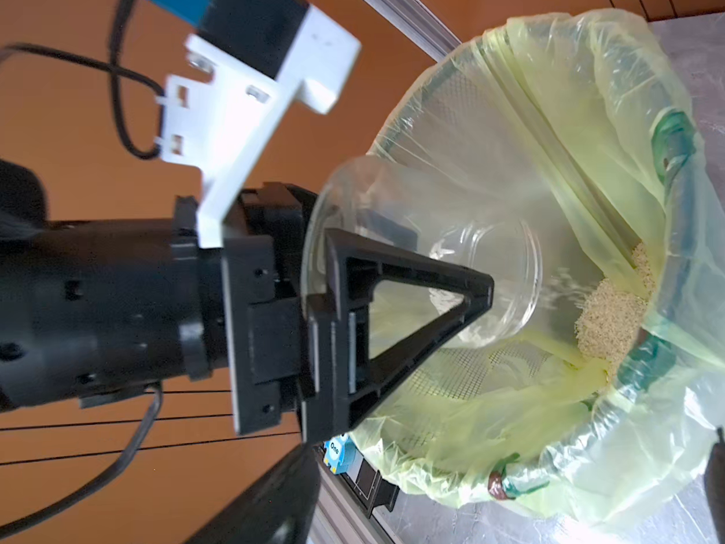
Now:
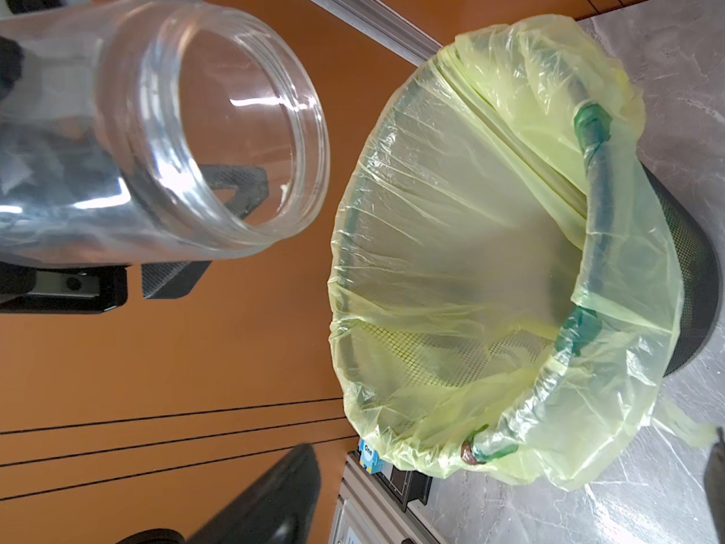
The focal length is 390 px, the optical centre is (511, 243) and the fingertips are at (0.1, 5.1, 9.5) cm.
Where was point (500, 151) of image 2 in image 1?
[529, 149]
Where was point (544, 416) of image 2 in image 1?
[598, 456]
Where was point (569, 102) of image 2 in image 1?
[648, 106]
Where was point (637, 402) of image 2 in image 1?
[692, 445]
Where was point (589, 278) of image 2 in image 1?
[669, 305]
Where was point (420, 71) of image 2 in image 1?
[460, 51]
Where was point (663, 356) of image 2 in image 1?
out of view
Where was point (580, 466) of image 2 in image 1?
[616, 508]
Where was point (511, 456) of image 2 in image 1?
[539, 491]
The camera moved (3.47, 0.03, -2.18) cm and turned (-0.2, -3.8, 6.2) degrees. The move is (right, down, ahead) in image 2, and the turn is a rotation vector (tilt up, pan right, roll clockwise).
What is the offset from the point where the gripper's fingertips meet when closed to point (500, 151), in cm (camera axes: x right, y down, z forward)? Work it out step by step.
Match in image 1: (529, 149)
Lens distortion: small
Corrected for the turn = (529, 149) rotated by (0.2, 3.8, -6.2) degrees = (545, 144)
Disparity in x = 545 - 500 = 45 px
Pixels from centre = 545 - 511 = 34 px
Depth = (focal length * move right - pixels from centre * move ahead) / disparity = (390 * 3.47 - 34 * (-2.18)) / 45 = (1353.3 - (-74.12)) / 45 = 1427.42 / 45 = 31.7 cm
Right of the camera ≈ -0.9 cm
Down from the camera ≈ -6.9 cm
Offset = (right, down, depth) - fingertips = (-0.9, -6.9, 31.7) - (0.1, 5.1, 9.5) = (-1.0, -12.0, 22.2) cm
Between the fingers? no
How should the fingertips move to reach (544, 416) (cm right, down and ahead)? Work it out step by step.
Match in image 1: (598, 456)
Lens distortion: small
Corrected for the turn = (598, 456) rotated by (0.2, 3.8, -6.2) degrees = (648, 446)
Disparity in x = 648 - 544 = 104 px
Pixels from centre = 648 - 511 = 137 px
Depth = (focal length * move right - pixels from centre * move ahead) / disparity = (390 * 3.47 - 137 * (-2.18)) / 104 = (1353.3 - (-298.66)) / 104 = 1651.96 / 104 = 15.9 cm
Right of the camera ≈ 1.3 cm
Down from the camera ≈ 6.6 cm
Offset = (right, down, depth) - fingertips = (1.3, 6.6, 15.9) - (0.1, 5.1, 9.5) = (1.2, 1.5, 6.4) cm
Between the fingers? no
